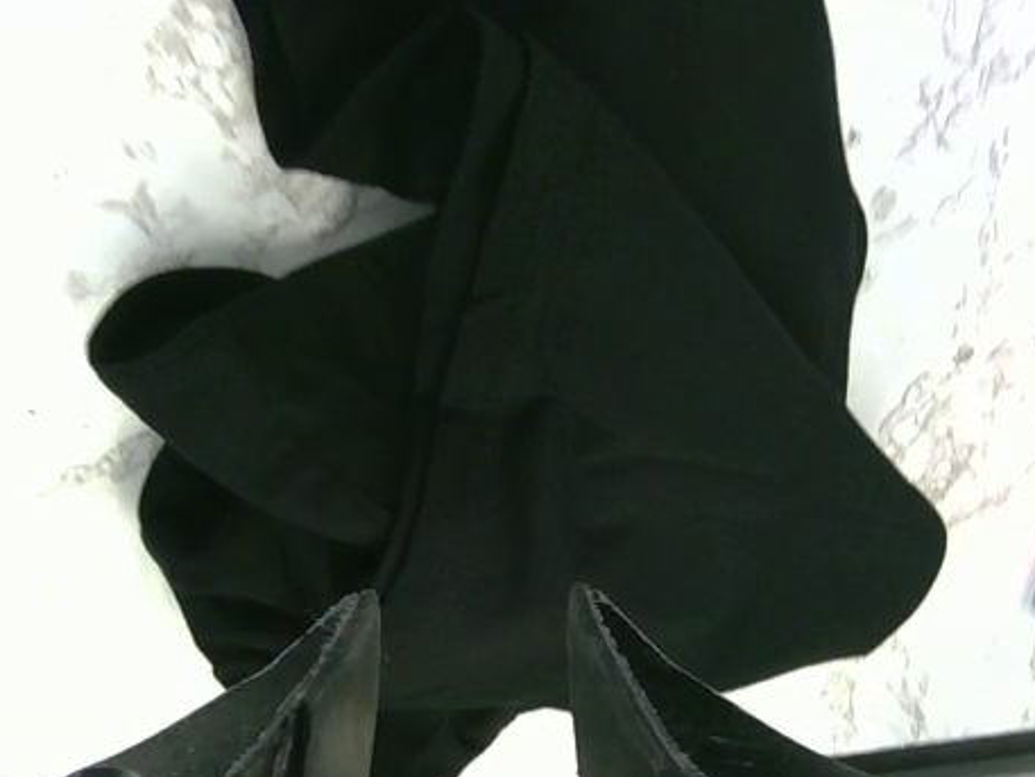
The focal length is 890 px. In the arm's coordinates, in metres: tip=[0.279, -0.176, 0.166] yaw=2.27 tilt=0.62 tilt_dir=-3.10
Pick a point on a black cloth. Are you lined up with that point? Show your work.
Black cloth: pixel (569, 377)
Where the gripper would land if it went straight down: (304, 419)
Offset right in the picture ≈ 0.073 m
Offset up in the picture ≈ 0.009 m
Picture right, in the arm's axes = (cos(yaw), sin(yaw)) = (cos(2.27), sin(2.27)) = (-0.644, 0.765)
Picture up, in the arm's axes = (-sin(yaw), cos(yaw)) = (-0.765, -0.644)
Move = offset right * picture right + offset up * picture up = 0.073 * (-0.644, 0.765) + 0.009 * (-0.765, -0.644) = (-0.054, 0.050) m
New position = tip + move = (0.279, -0.176) + (-0.054, 0.050) = (0.225, -0.126) m
Length of the move = sqrt((-0.054)^2 + 0.050^2) = 0.074 m
Lined up (within 0.02 m)? 0.074 >= 0.02, so no
